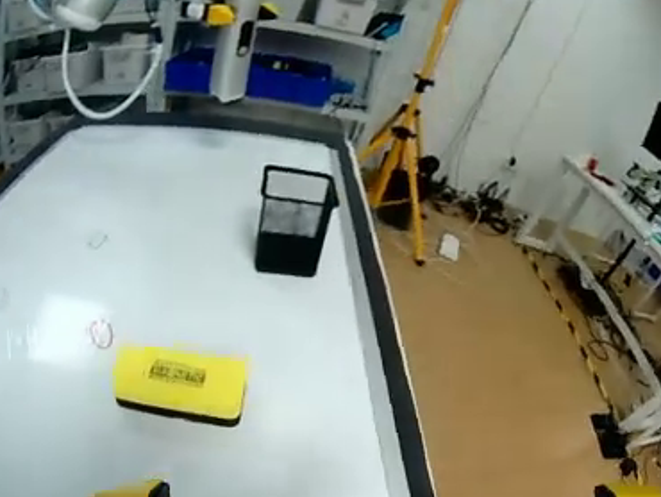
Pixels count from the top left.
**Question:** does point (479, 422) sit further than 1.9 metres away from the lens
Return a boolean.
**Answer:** false

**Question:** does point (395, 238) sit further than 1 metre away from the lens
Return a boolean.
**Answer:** true

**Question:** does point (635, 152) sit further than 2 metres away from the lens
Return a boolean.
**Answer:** true

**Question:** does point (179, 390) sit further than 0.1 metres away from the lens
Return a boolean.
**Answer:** true

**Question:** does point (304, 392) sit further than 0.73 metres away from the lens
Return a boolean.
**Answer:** false

